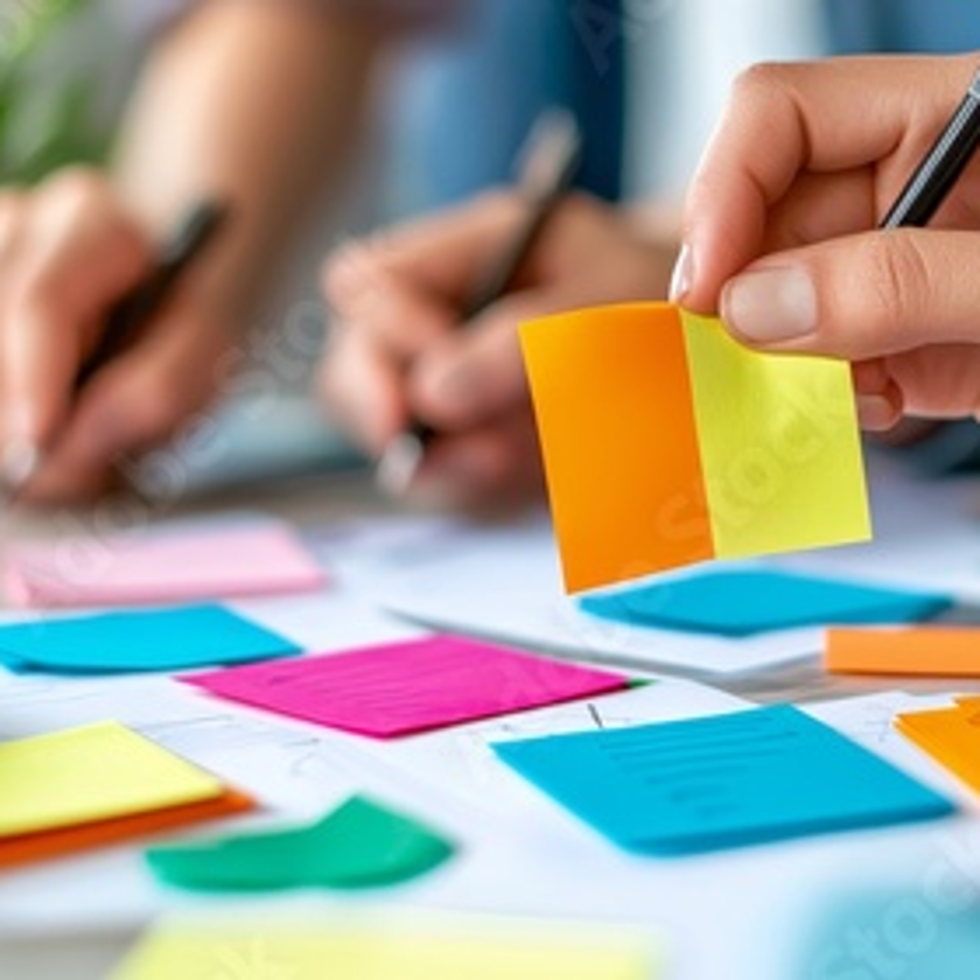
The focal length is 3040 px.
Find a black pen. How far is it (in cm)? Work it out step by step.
Location: (495, 281)
Edges: (390, 491), (572, 117)
Size in the image = sqrt((572 - 390)^2 + (491 - 117)^2) = 416 px
Physical size: about 14.0 cm
Depth = focal length * physical size / size in the image = 3040 * 14.0 / 416 = 102.3 cm
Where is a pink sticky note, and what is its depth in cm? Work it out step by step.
Location: (407, 684)
Edges: (183, 680), (624, 680)
Size in the image = 624 - 183 = 441 px
Physical size: about 10.0 cm
Depth = focal length * physical size / size in the image = 3040 * 10.0 / 441 = 68.9 cm
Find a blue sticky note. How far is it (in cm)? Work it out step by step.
Location: (719, 782)
Edges: (495, 750), (953, 806)
Size in the image = sqrt((953 - 495)^2 + (806 - 750)^2) = 461 px
Physical size: about 9.2 cm
Depth = focal length * physical size / size in the image = 3040 * 9.2 / 461 = 60.7 cm
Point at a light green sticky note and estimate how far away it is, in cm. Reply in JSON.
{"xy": [33, 789], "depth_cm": 60.1}
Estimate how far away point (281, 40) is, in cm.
128.2
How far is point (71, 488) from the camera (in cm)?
100.4
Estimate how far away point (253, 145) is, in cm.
123.1
